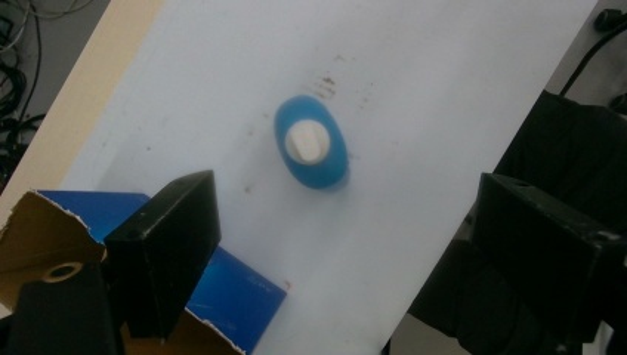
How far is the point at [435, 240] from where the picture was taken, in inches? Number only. 15.9
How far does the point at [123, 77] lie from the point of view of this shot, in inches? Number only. 18.1
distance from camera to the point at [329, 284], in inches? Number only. 16.4
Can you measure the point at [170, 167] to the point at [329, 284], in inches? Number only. 10.6
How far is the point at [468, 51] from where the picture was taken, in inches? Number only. 16.0
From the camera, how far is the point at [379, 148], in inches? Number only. 16.4
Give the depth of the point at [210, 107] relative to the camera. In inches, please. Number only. 17.4
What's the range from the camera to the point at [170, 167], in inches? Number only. 17.6
